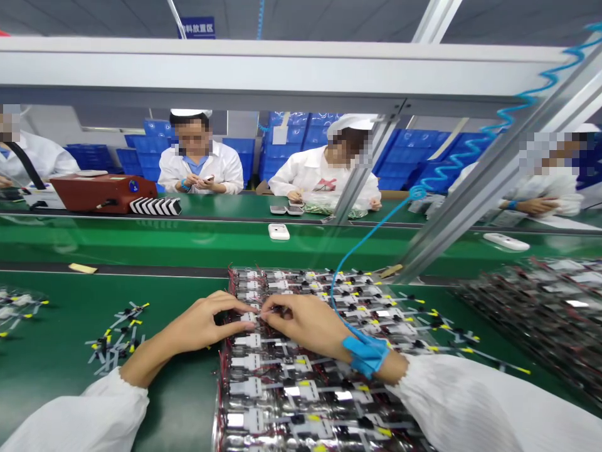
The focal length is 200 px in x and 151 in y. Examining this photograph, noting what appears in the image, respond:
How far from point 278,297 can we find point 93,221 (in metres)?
0.914

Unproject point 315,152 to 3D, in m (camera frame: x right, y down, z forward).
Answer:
(0.060, -0.487, 1.076)

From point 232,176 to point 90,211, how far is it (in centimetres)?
74.9

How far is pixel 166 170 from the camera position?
3.286 feet

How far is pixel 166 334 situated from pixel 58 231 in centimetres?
107.0

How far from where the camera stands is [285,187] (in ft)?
3.679

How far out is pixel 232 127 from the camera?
4406 millimetres

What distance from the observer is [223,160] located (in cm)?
104.1

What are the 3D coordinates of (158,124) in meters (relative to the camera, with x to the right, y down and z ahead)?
(-2.289, -2.242, 2.761)

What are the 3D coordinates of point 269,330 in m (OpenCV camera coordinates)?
(-0.046, 0.206, 0.291)

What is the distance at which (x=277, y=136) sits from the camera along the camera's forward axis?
2.769 metres

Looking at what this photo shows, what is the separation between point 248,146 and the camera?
322.9cm

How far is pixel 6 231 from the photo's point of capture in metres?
0.759

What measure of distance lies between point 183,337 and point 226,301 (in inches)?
3.12

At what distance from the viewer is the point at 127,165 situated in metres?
2.747

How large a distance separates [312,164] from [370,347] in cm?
104.4

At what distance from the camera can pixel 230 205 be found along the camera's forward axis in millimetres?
1194

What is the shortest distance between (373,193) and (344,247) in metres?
0.397
